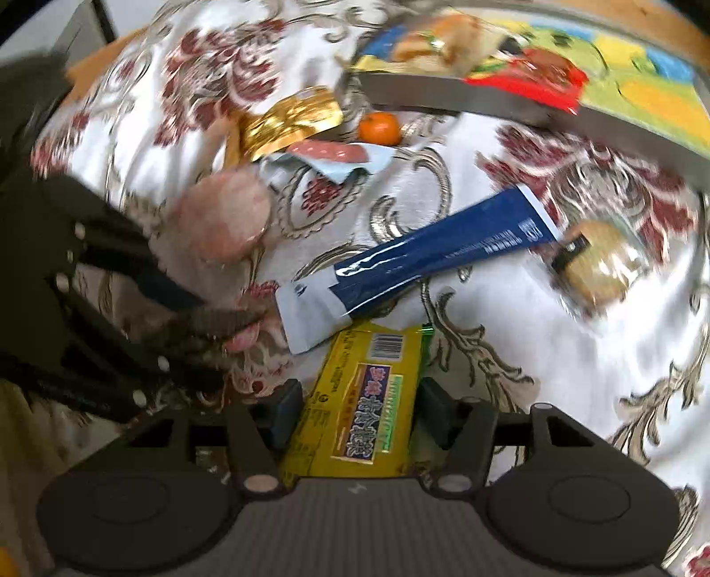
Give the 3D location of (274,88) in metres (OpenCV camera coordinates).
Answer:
(-0.077, -0.199, 0.245)

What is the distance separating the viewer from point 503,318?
0.170 metres

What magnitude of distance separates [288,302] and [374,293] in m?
0.053

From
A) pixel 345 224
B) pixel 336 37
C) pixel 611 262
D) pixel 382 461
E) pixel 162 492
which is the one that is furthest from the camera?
pixel 336 37

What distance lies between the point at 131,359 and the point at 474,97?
0.267 metres

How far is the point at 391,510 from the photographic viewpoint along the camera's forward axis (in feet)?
0.162

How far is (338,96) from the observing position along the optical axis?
269 millimetres

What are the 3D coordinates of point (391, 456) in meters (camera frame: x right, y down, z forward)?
(0.011, 0.052, 0.107)

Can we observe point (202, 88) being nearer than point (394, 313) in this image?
No

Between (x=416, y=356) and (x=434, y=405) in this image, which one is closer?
(x=434, y=405)

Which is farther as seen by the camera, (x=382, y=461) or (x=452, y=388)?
(x=452, y=388)

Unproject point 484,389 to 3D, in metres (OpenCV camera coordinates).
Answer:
(0.064, 0.041, 0.155)

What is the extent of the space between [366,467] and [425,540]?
2.63 inches

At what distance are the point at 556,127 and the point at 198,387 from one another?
0.936ft

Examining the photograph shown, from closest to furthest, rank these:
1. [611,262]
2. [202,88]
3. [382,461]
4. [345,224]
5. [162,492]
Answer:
1. [162,492]
2. [382,461]
3. [611,262]
4. [345,224]
5. [202,88]

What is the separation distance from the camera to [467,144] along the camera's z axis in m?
0.195

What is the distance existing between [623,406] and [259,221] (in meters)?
0.250

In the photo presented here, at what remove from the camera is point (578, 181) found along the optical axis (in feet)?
0.554

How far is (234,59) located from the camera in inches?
9.39

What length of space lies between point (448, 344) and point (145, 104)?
0.365 meters

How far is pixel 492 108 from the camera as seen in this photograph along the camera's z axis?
19.8 cm

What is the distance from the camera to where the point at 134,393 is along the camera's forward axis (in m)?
0.106

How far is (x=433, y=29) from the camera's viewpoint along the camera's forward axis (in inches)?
7.43
